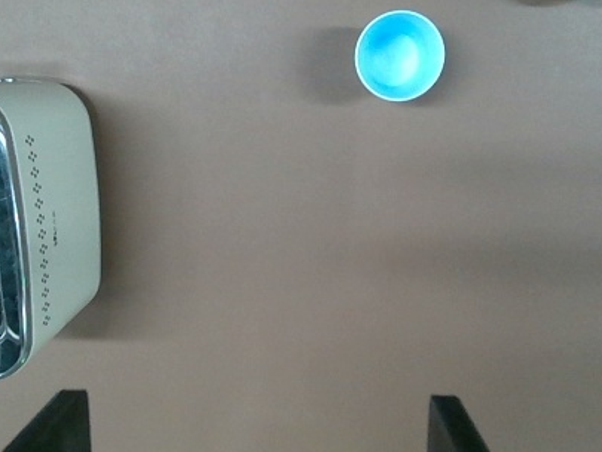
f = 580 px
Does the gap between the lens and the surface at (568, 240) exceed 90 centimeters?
No.
